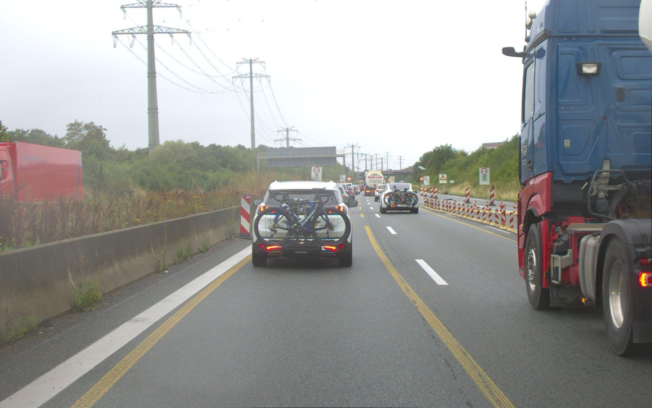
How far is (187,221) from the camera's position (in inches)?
920

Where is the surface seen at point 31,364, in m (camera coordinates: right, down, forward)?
(-2.45, 1.37, 9.73)

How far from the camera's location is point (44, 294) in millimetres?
12355

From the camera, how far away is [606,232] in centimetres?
1243

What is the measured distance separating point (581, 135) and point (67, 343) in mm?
5807

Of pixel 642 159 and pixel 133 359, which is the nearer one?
pixel 133 359

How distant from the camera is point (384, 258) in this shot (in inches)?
948

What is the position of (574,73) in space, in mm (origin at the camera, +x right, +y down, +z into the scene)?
(2717, -1356, 12600)

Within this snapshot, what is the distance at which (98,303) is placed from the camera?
46.2 feet

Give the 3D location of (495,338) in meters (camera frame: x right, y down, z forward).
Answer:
(1.69, 1.36, 11.48)

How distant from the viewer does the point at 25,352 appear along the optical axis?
1049cm

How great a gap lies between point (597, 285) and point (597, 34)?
2.72m

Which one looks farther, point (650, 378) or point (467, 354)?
point (467, 354)

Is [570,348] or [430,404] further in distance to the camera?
[570,348]

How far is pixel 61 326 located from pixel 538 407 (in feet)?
19.3

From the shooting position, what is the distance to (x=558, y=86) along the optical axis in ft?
42.4

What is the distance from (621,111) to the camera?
12.6 m

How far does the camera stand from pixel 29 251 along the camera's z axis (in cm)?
1280

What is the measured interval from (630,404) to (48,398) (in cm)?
412

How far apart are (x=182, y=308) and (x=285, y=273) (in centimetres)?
565

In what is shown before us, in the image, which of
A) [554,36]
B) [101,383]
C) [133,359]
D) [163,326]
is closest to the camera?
[101,383]

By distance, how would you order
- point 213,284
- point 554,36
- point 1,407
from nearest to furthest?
point 1,407 < point 554,36 < point 213,284

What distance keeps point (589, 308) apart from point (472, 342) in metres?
1.89
